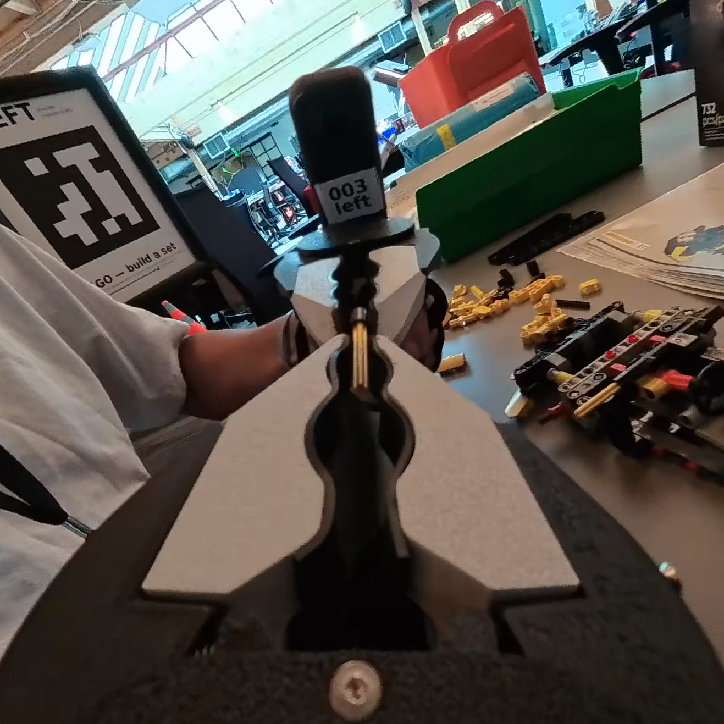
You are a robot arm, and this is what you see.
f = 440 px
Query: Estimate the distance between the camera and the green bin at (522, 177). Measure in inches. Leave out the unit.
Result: 21.4
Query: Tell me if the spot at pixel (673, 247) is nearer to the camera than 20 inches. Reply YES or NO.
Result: YES.
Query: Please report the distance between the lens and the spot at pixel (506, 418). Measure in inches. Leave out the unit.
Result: 11.1
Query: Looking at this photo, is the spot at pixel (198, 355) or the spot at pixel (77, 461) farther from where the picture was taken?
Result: spot at pixel (198, 355)
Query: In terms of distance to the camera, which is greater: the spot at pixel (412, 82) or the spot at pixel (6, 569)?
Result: spot at pixel (412, 82)
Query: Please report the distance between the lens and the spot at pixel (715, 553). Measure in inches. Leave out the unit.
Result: 6.3
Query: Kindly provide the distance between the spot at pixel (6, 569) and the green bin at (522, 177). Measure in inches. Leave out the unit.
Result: 23.2
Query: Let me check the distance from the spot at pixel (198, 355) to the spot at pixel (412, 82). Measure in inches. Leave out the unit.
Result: 56.9
